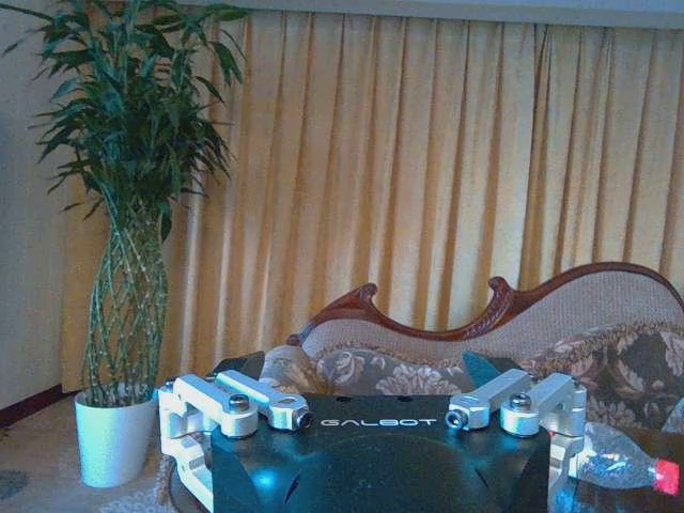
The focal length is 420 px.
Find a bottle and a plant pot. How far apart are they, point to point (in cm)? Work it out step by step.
Bottle: pixel (611, 462), depth ≈ 46.7 cm
Plant pot: pixel (112, 433), depth ≈ 168.3 cm
Offset in the image plane ≈ 131.7 cm
Depth offset = 168.3 - 46.7 = 121.6 cm
Total distance = √(offset in the image plane² + depth offset²) = √(131.7² + 121.6²) = 179.3 cm
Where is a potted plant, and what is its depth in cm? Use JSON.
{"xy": [129, 109], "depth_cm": 162.8}
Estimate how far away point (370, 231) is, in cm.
237.7
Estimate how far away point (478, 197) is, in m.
2.325
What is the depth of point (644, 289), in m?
1.751
